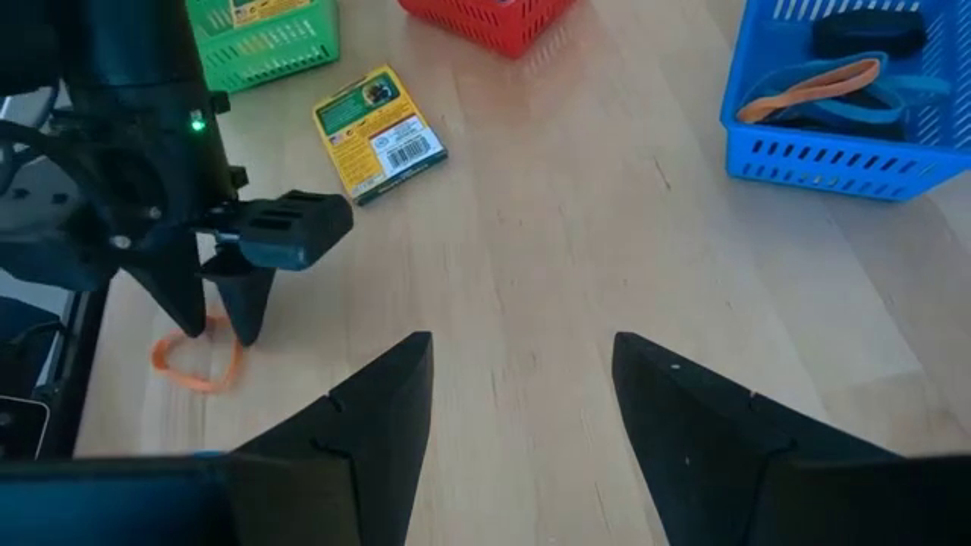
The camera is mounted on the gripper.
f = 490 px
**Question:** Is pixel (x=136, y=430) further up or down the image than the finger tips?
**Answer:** down

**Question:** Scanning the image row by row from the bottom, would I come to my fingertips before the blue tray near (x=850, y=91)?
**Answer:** yes

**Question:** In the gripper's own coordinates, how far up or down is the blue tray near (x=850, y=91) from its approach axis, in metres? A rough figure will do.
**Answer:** up 0.05 metres

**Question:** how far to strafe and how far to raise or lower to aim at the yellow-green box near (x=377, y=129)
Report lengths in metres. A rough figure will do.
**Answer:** left 0.09 metres and up 0.03 metres

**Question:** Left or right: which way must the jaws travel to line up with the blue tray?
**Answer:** right

